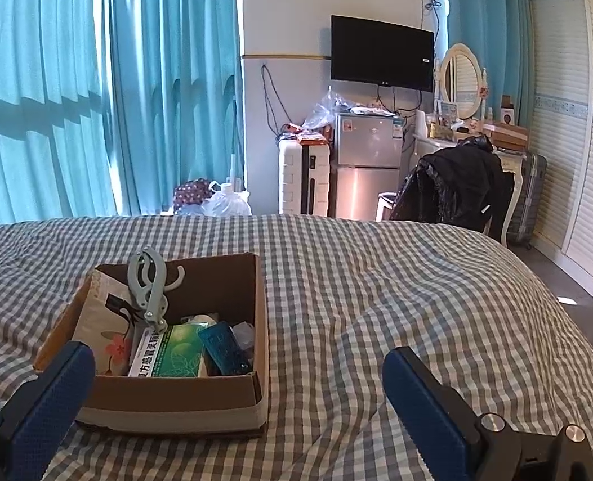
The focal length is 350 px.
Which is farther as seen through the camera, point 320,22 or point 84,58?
point 320,22

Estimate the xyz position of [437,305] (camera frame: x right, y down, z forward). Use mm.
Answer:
(194, 85, 438)

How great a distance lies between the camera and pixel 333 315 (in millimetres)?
482

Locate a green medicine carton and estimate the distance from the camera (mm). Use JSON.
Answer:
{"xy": [179, 352], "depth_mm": 310}

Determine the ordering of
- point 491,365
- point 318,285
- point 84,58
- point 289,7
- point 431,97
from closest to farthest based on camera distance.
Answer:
point 491,365, point 318,285, point 84,58, point 289,7, point 431,97

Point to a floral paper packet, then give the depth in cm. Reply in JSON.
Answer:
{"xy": [108, 329], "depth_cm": 32.3}

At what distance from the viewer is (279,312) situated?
480 mm

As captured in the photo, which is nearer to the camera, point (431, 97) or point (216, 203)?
point (216, 203)

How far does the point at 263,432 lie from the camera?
1.027ft

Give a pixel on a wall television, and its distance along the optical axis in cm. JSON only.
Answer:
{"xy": [382, 51], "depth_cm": 198.8}

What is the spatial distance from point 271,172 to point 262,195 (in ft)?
0.561

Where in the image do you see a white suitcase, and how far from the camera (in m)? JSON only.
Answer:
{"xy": [303, 178], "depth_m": 1.936}

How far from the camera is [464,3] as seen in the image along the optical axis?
1.870m

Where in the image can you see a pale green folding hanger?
(149, 287)

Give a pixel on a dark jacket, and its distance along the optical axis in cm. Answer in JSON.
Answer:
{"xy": [455, 186], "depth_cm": 125.0}

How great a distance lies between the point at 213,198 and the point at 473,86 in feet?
6.461

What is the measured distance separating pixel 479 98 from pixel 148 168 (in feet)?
8.078

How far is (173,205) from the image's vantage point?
7.608ft

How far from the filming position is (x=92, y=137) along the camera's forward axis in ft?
5.959

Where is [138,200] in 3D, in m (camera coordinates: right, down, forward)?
(-1.160, -0.302, 2.367)

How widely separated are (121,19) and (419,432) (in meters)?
2.604

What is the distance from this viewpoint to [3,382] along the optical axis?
0.271 m

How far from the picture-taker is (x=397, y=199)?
54.42 inches
